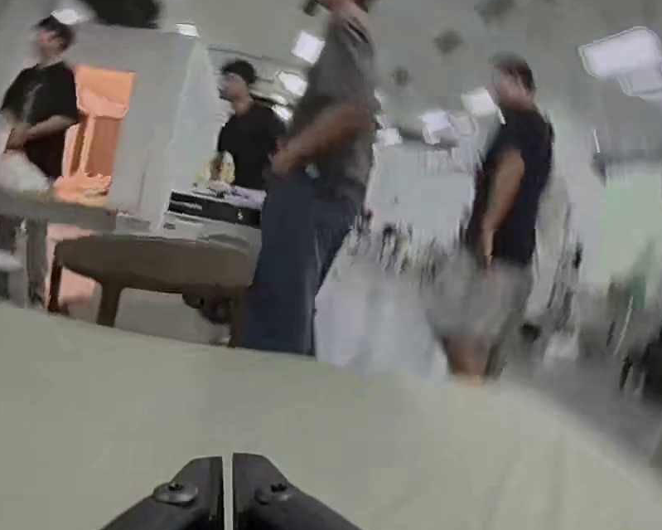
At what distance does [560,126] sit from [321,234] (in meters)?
6.864

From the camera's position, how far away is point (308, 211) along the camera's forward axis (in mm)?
1463

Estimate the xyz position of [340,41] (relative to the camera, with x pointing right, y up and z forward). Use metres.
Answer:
(0.055, 0.725, 1.439)

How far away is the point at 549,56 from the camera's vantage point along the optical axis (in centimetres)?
670.5

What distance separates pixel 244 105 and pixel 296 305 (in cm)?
176.1

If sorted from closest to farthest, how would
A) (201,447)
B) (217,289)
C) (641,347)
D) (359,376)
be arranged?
(201,447) → (359,376) → (217,289) → (641,347)

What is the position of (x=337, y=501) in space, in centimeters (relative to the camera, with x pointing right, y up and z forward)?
(1.6, -26.8, 49.8)

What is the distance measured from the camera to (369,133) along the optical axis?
59.35 inches

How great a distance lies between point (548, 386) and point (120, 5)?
6525 millimetres

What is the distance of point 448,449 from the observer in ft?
2.265

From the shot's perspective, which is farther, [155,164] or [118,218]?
[155,164]

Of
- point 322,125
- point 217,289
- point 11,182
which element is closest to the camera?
point 217,289

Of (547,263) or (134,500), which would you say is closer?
(134,500)

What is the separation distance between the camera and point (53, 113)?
207.8 centimetres

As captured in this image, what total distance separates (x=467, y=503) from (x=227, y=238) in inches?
63.39

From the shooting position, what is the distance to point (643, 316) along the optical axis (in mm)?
4511

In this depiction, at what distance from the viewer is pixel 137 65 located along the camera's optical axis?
6207mm

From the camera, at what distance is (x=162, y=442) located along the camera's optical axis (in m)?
0.526

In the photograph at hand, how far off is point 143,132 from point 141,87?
2.281 feet

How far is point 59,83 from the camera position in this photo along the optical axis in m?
2.087

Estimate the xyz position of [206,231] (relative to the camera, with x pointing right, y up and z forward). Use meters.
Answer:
(-0.525, 0.141, 1.945)

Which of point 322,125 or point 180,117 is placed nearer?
point 322,125

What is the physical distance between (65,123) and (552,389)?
3.658 metres
